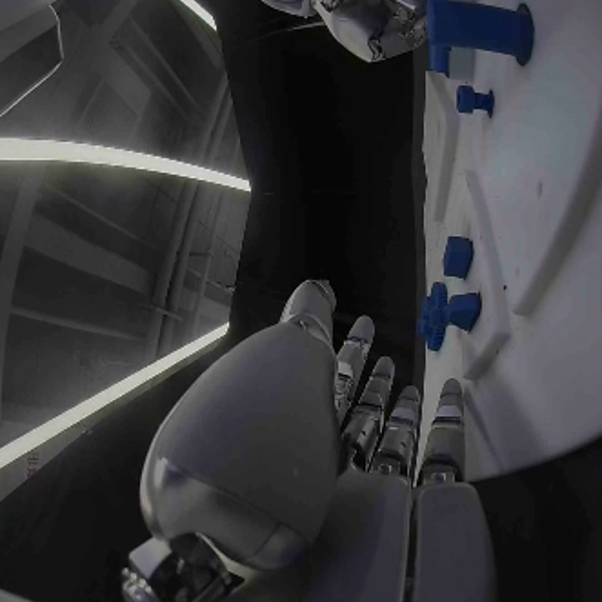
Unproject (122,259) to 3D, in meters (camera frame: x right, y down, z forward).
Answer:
(-1.588, -0.309, 1.821)

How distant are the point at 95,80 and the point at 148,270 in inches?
58.90

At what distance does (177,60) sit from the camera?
1871mm

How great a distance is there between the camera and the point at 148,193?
6.290 ft

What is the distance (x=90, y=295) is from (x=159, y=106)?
1587 mm

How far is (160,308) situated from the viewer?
2.052 meters

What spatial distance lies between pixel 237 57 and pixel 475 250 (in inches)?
61.66

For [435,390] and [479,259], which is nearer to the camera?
[479,259]

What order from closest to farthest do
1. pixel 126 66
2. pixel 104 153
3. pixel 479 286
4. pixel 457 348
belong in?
pixel 479 286 → pixel 457 348 → pixel 104 153 → pixel 126 66

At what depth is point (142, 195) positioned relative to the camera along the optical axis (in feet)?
6.136

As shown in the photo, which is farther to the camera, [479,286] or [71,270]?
[71,270]

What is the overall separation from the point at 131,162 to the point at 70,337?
1356mm

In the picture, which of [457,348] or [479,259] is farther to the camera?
[457,348]

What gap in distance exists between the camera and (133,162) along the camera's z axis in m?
1.209

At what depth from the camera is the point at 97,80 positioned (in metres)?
1.253

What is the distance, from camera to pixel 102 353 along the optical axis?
1816mm

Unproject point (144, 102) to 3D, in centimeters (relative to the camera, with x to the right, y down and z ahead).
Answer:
(-143.0, -151.0, 171.6)

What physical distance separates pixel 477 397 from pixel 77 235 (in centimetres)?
227.8

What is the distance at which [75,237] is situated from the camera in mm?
1375

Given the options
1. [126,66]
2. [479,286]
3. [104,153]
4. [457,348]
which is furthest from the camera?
[126,66]

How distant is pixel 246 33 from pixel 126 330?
2.191 m

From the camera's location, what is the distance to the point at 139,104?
1.671 m

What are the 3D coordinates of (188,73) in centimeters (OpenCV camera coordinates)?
(-117.4, -199.1, 204.2)
